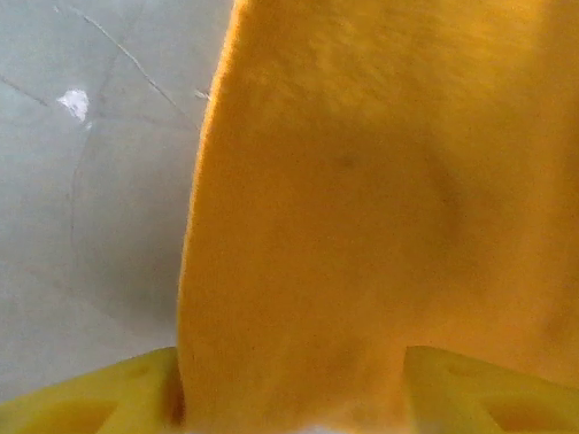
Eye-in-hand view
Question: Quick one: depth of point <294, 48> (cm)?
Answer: 6.8 cm

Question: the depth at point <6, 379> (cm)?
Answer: 11.0 cm

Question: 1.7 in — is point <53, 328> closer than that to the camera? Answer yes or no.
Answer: no

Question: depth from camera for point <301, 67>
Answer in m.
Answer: 0.070 m

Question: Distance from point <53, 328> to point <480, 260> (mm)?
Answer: 94 mm

